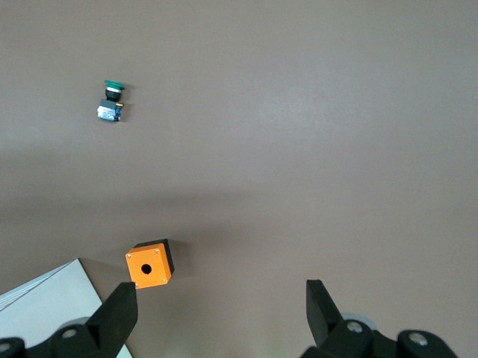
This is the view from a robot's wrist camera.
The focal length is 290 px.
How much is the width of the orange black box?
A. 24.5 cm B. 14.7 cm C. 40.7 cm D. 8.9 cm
D
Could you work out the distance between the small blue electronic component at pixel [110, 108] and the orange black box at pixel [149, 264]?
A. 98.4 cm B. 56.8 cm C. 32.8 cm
C
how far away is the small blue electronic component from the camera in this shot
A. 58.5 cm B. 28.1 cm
A
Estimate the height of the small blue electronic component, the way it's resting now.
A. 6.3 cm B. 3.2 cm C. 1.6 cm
B
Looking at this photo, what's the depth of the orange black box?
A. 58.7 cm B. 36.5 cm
A
